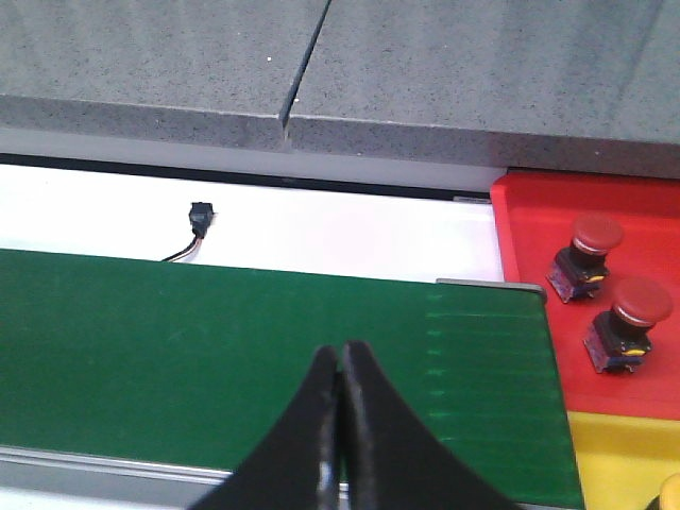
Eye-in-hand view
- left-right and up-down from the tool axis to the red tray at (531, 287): 0.136 m to the right, 0.092 m down
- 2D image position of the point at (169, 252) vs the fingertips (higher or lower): higher
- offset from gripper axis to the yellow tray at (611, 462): 0.183 m to the right, 0.196 m down
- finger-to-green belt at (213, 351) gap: 0.248 m
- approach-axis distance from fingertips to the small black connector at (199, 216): 0.391 m
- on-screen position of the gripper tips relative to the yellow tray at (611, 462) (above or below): above
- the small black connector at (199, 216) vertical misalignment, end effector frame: 0.085 m down
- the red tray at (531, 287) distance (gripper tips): 0.297 m
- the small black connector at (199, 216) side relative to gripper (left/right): left
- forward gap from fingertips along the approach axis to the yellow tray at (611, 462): 0.189 m
